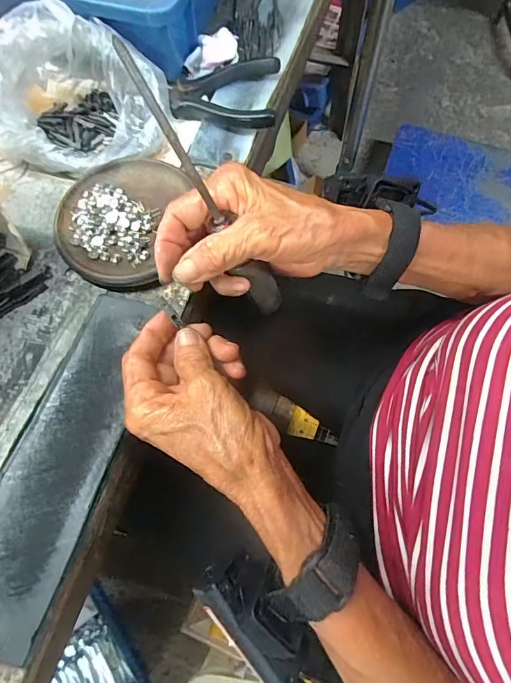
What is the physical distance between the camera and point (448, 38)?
135.6 centimetres

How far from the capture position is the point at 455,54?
1.345 m

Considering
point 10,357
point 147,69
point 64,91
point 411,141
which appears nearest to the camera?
point 10,357

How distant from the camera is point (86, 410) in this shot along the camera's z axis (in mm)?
277

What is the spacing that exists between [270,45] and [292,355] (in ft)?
0.996

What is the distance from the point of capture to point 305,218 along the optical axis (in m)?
0.239

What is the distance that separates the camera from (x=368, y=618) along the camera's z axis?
21.4 cm

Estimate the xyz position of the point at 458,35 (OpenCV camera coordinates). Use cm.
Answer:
(67.5, -101.6, 135.7)

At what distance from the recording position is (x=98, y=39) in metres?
0.346

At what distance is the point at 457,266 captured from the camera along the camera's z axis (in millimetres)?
293

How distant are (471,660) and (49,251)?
37.5 centimetres

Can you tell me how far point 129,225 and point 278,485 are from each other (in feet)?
0.767

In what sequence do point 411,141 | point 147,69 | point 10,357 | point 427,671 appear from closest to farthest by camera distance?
point 427,671, point 10,357, point 147,69, point 411,141

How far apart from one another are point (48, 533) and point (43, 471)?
0.118 feet

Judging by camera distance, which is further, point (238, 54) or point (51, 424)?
point (238, 54)

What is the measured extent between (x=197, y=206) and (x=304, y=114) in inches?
42.45

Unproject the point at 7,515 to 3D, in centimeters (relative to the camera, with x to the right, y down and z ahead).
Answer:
(-14.5, 10.2, 25.4)

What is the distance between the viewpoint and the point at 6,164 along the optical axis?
1.220 feet

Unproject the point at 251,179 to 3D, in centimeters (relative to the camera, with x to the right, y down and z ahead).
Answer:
(-0.2, -9.4, 24.3)

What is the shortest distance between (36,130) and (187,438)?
0.949ft

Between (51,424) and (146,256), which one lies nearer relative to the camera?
(51,424)

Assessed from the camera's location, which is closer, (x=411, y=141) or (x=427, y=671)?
(x=427, y=671)

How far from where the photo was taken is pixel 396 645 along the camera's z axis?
0.214 metres
